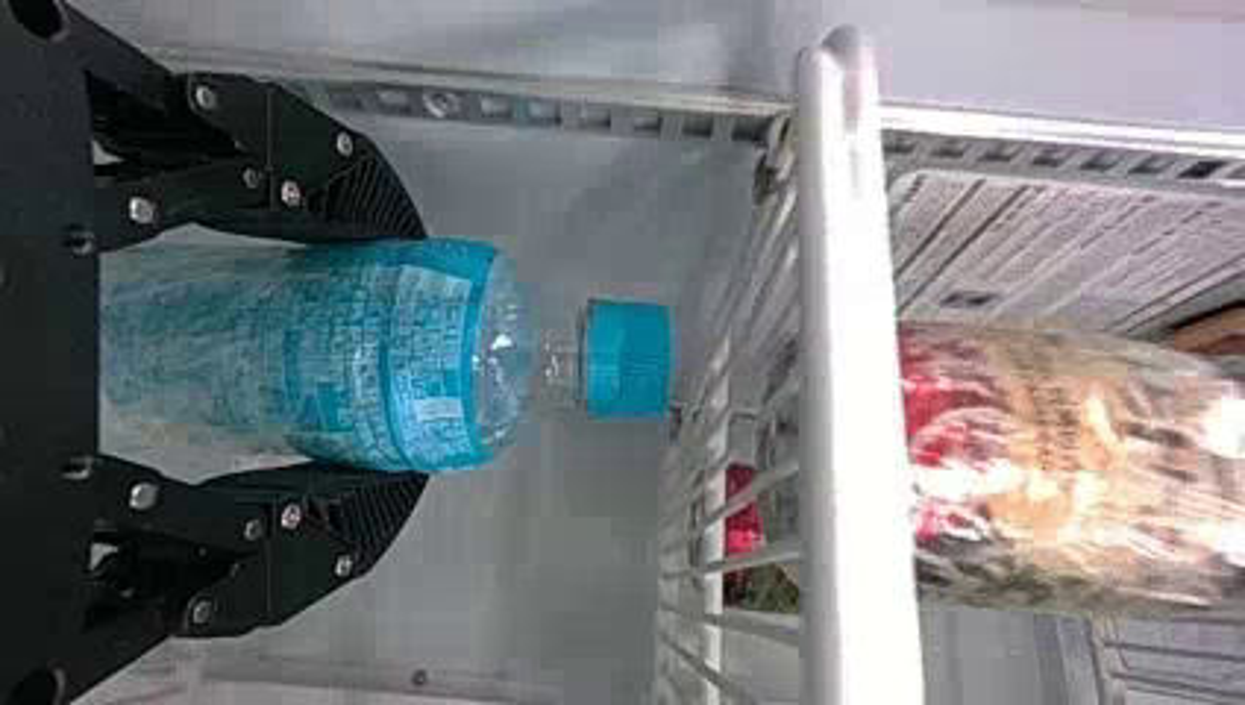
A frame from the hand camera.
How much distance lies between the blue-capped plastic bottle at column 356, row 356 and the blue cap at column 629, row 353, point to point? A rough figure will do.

The distance is about 7 cm.

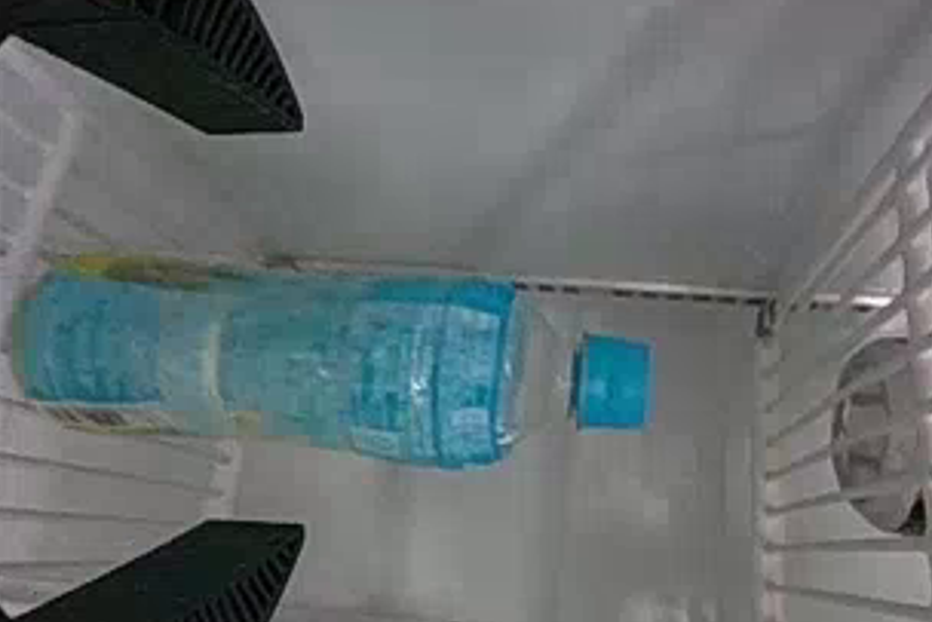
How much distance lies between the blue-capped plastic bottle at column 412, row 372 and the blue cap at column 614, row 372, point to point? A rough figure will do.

The distance is about 6 cm.

